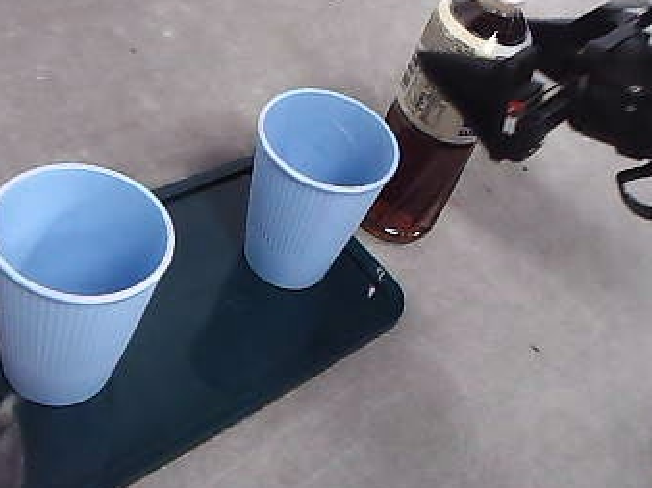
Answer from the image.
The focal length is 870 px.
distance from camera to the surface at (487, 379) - 56cm
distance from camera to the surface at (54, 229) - 44cm
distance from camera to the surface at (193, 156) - 62cm
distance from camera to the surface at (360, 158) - 53cm
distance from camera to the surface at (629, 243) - 70cm
